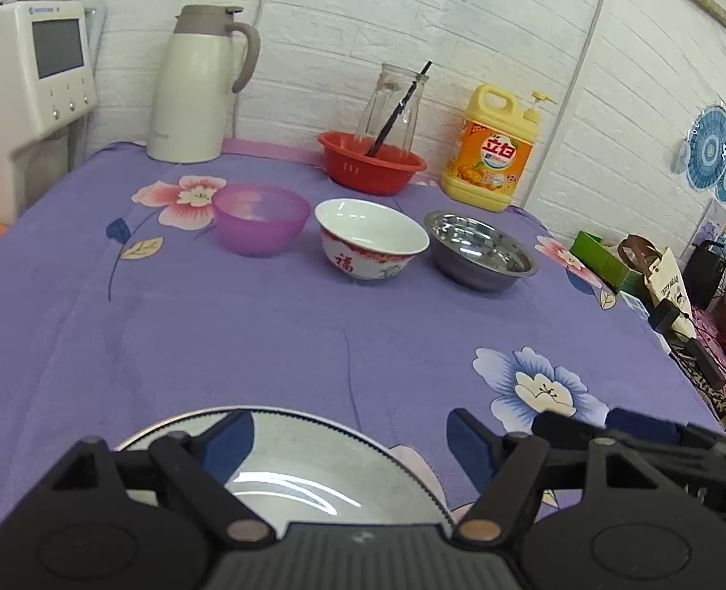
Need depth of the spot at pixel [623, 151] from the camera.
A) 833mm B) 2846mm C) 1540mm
A)

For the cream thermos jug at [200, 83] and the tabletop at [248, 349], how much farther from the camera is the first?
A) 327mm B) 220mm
B)

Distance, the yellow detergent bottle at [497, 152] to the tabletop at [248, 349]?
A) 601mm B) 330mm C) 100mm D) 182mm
A)

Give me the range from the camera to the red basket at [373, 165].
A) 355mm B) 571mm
B)

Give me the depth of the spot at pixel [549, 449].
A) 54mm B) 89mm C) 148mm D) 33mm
B)

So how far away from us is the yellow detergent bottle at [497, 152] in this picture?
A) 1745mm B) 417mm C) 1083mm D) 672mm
D)

